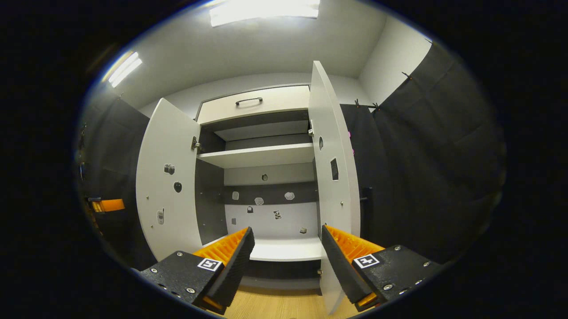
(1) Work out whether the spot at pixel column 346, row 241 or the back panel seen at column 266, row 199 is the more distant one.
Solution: The back panel seen at column 266, row 199
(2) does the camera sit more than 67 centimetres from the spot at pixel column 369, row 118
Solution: Yes
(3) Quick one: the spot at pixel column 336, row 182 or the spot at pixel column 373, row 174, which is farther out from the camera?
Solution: The spot at pixel column 373, row 174
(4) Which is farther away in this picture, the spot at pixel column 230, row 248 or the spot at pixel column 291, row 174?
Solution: The spot at pixel column 291, row 174
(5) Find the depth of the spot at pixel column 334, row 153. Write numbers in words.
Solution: Twenty-five centimetres
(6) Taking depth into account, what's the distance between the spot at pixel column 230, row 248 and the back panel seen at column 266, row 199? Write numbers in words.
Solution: Sixty-eight centimetres
